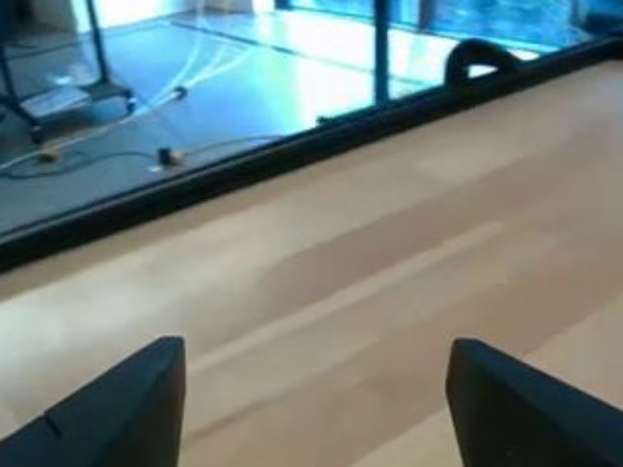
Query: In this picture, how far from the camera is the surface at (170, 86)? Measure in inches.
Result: Roughly 141.9in.
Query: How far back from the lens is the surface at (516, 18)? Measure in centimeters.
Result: Roughly 350.0cm.
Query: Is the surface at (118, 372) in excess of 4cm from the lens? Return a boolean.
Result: True
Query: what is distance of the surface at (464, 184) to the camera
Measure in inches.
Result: Roughly 18.1in.
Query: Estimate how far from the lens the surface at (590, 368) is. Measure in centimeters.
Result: Roughly 28.8cm.
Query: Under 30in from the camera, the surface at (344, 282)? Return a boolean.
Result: True
